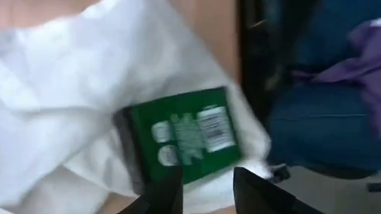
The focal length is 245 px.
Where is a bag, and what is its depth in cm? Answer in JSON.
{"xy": [41, 125], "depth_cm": 13.8}
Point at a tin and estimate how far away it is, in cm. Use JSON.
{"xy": [180, 141], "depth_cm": 15.9}
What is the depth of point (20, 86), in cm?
13.3
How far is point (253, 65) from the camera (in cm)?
23.7
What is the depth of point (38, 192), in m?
0.152
